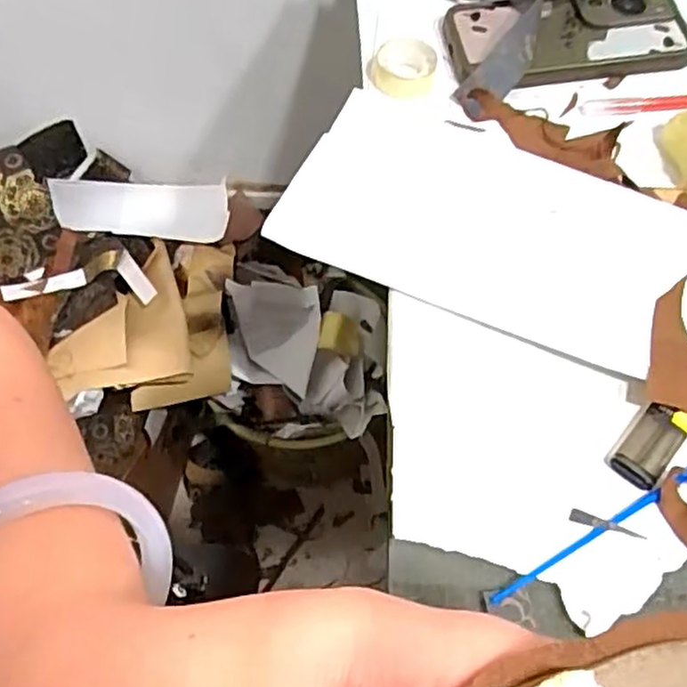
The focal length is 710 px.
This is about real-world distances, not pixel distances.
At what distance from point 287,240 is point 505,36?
21.4 centimetres

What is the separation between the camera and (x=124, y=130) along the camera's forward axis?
772 mm

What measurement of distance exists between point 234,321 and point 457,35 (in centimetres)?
42.4

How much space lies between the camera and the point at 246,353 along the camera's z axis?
2.742 feet

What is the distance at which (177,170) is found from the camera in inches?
34.31

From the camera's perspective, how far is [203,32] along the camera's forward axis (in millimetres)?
552

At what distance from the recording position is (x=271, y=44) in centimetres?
70.7

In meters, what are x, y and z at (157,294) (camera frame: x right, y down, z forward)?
(-0.198, -0.053, 0.766)

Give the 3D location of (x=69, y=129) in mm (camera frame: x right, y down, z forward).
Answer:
(-302, -236, 800)

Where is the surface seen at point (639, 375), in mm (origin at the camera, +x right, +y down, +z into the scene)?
(151, 16, 354)

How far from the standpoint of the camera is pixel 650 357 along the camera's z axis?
357mm

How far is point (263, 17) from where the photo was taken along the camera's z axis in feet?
2.229

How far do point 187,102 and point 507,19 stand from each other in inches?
12.87

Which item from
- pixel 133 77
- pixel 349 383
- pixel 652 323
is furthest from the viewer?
pixel 349 383

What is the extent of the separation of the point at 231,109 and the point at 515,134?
439 millimetres

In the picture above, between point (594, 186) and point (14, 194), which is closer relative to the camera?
point (594, 186)

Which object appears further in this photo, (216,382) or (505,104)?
(216,382)

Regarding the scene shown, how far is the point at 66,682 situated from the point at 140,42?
542 millimetres

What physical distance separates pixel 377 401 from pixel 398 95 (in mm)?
454

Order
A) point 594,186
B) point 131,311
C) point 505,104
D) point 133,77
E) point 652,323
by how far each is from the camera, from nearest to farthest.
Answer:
point 652,323 < point 594,186 < point 505,104 < point 133,77 < point 131,311

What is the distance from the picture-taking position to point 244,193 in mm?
868

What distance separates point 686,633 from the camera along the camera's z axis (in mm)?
128

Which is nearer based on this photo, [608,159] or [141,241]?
[608,159]
